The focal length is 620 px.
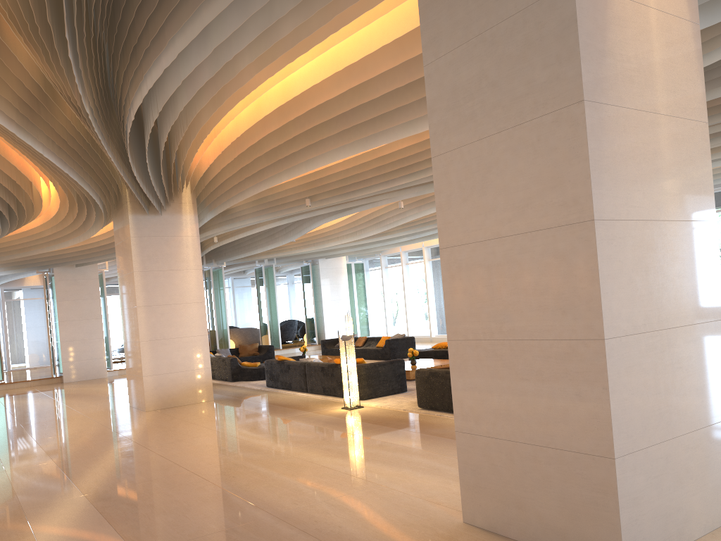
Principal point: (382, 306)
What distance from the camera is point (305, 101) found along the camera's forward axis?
23.7 ft

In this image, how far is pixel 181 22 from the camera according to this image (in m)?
4.35

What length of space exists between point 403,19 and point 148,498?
4825mm

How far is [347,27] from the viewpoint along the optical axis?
18.8 feet

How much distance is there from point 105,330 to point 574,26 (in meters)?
19.9

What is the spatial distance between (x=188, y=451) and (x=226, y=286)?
2339 cm

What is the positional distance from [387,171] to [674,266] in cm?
695

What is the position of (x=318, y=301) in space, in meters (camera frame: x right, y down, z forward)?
(-2.49, -0.21, 24.48)

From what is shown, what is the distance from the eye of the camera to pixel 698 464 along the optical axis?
3.71 meters

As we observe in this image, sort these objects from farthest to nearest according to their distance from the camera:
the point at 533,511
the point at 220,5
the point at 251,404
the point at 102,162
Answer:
the point at 251,404 → the point at 102,162 → the point at 220,5 → the point at 533,511

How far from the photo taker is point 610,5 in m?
3.42

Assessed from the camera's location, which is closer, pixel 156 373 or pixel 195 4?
pixel 195 4

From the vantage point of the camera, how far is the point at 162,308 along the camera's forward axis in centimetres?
1136

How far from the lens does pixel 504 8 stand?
11.9ft

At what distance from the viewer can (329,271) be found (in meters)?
24.5

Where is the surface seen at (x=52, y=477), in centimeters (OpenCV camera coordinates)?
(-353, 182, 668)

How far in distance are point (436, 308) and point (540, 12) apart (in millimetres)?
19444

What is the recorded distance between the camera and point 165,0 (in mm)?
4370

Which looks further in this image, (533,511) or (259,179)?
(259,179)

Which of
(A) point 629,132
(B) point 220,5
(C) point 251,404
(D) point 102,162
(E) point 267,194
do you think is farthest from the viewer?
(E) point 267,194

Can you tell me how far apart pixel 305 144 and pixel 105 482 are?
4.66m

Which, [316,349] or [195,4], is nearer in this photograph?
[195,4]

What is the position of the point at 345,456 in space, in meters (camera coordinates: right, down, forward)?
(-0.38, 1.55, 6.45)
